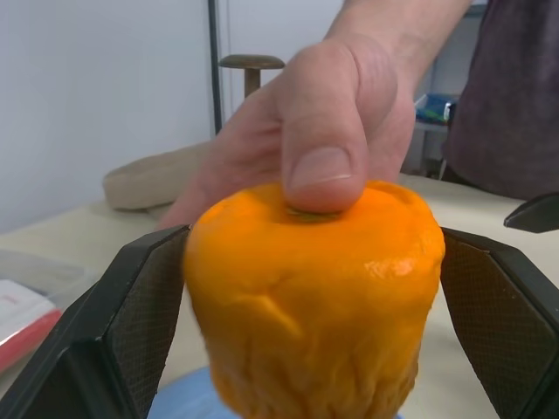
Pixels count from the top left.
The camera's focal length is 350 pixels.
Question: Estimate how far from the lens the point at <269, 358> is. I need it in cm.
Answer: 6.8 centimetres

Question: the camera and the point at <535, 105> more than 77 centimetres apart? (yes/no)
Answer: no

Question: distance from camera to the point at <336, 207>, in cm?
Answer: 8.1 centimetres

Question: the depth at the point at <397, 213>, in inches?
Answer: 3.2 inches

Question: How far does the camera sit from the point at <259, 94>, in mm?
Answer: 129 millimetres

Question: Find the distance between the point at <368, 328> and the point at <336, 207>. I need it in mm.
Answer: 29 millimetres

